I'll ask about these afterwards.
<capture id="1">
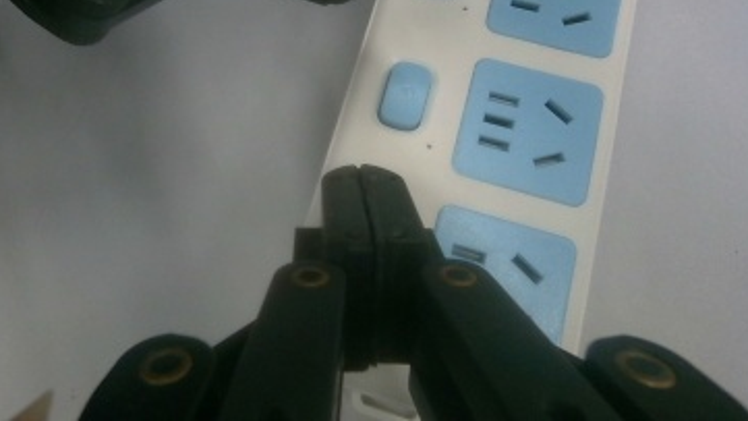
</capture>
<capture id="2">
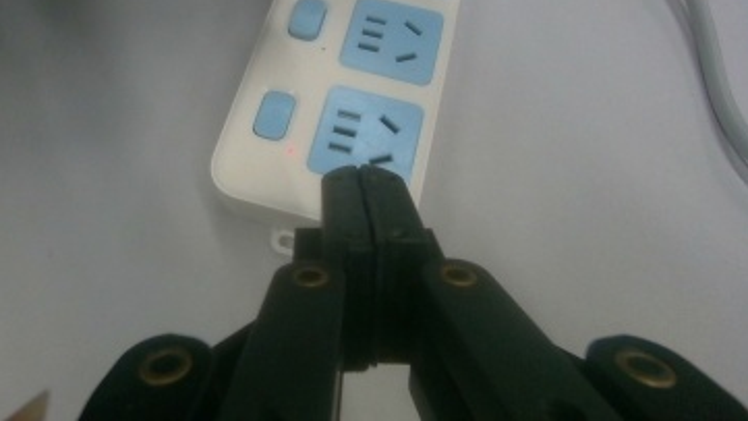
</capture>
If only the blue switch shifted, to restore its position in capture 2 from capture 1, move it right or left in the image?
left
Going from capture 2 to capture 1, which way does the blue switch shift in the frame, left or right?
right
